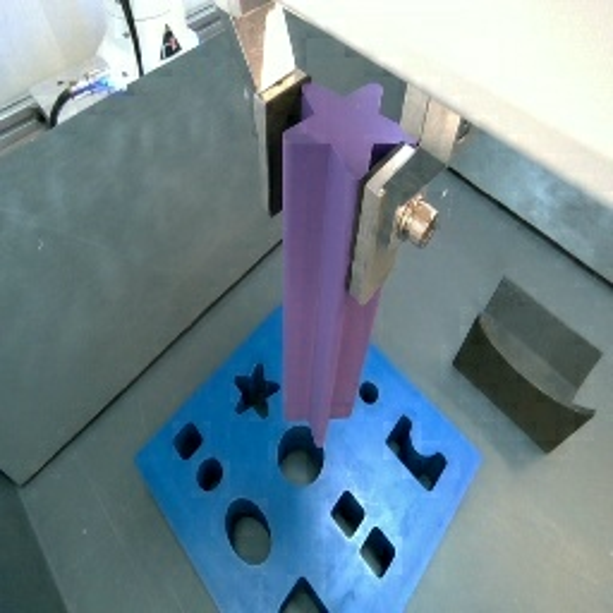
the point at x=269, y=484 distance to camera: 327 millimetres
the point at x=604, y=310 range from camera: 480 millimetres
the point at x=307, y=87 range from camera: 141 millimetres
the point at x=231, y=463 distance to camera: 335 millimetres
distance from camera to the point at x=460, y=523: 362 millimetres
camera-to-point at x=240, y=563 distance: 299 millimetres
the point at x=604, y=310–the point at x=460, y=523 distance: 307 millimetres
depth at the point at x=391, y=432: 353 millimetres
